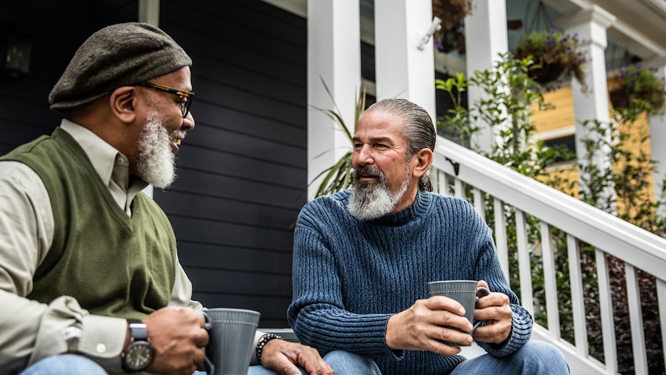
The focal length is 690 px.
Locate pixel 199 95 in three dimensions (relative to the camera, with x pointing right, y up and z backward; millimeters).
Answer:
(-924, 634, -4815)

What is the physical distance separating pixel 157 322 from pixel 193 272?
11.9 ft

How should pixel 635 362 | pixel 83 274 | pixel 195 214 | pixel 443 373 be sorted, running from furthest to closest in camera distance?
pixel 195 214, pixel 635 362, pixel 443 373, pixel 83 274

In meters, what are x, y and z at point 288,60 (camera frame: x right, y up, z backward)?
(-0.35, 1.00, -5.49)

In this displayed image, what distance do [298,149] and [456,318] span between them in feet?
13.8

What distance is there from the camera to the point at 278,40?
5.42 metres

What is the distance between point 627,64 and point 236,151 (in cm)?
450

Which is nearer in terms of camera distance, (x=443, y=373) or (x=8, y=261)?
(x=8, y=261)

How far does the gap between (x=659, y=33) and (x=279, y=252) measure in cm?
419

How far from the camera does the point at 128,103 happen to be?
1366 mm

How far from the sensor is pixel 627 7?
598 cm

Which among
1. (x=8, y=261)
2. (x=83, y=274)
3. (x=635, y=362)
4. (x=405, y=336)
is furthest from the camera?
(x=635, y=362)

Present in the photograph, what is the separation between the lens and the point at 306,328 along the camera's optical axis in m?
1.58

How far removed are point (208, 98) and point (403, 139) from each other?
3122 millimetres

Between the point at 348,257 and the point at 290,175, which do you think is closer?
the point at 348,257

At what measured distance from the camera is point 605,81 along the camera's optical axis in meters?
5.53

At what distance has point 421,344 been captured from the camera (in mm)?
1390

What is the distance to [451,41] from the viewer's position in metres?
5.07

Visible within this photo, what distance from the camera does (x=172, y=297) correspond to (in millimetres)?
1556

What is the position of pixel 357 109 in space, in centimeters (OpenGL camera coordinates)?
(12, 36, -326)

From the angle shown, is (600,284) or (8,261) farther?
(600,284)

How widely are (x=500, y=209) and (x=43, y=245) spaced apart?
2055mm

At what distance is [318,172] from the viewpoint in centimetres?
332
